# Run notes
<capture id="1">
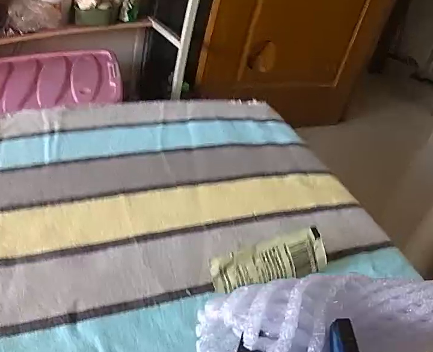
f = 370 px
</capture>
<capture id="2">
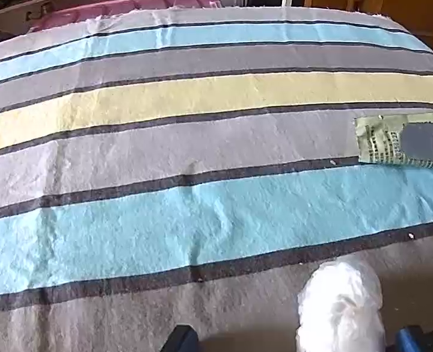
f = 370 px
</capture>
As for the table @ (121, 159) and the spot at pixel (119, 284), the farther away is the table @ (121, 159).
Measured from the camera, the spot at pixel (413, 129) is 158 millimeters away.
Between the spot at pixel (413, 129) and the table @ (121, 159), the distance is 147 millimeters.
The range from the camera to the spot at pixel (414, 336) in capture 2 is 90 millimeters.
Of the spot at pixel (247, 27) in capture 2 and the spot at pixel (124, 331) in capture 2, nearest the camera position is the spot at pixel (124, 331) in capture 2.
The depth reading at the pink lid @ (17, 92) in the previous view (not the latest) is 797 millimeters.
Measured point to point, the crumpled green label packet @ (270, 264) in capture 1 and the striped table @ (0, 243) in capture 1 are 191 millimeters apart.
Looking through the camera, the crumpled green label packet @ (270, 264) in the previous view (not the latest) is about 230 millimeters away.
